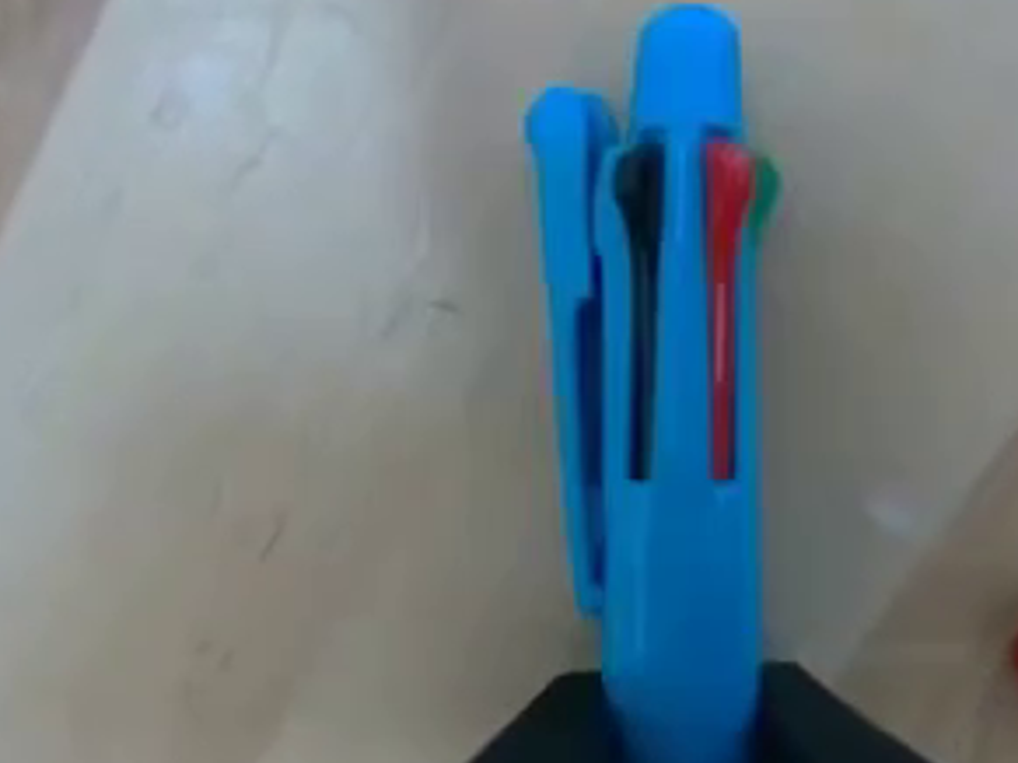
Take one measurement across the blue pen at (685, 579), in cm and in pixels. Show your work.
Real span ≈ 1.5 cm
Edges: (574, 589), (759, 574)
Span in pixels = √((759 - 574)² + (589 - 574)²) = 186 px
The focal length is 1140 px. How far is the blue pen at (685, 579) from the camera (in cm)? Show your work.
Depth = focal length × real span / span in pixels = 1140 × 1.5 / 186 = 9.2 cm
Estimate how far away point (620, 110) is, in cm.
8.4
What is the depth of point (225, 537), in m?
0.098
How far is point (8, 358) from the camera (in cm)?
9.4
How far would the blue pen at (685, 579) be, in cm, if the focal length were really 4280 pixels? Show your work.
Depth = focal length × real span / span in pixels = 4280 × 1.5 / 186 = 34.5 cm
